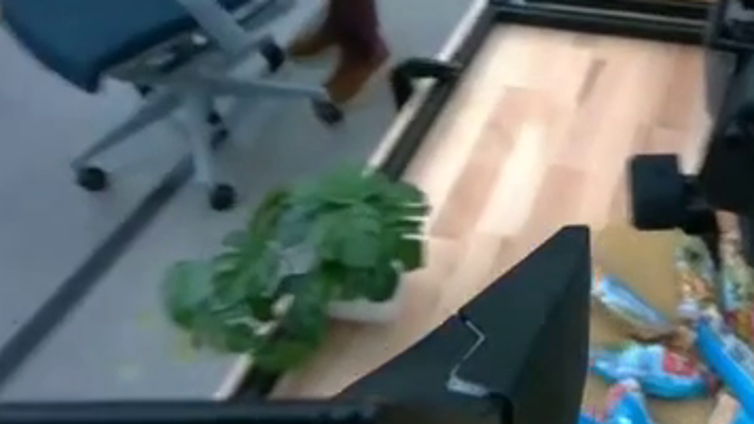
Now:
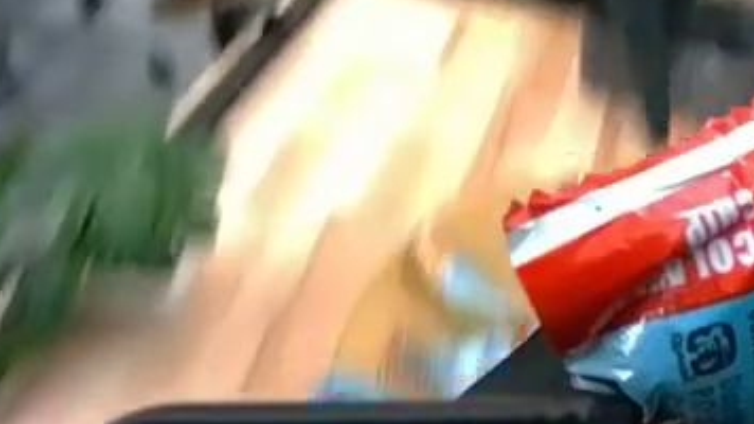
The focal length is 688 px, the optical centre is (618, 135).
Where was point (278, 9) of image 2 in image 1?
[443, 63]
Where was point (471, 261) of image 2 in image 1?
[621, 280]
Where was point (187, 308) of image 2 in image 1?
[400, 322]
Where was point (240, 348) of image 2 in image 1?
hidden
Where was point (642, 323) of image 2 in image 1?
moved
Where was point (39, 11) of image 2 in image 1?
[236, 70]
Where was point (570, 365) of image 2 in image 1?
on the gripper
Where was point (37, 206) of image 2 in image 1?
[298, 246]
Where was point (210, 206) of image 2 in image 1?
[418, 240]
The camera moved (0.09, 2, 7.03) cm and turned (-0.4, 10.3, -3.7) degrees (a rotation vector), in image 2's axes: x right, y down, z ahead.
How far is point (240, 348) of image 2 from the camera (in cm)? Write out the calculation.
Same point in image 1: hidden, so can't triangulate
Estimated depth ≈ 44.5 cm
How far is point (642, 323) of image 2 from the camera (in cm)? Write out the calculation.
Same point in image 1: it moved, so can't triangulate
Estimated depth ≈ 6.2 cm
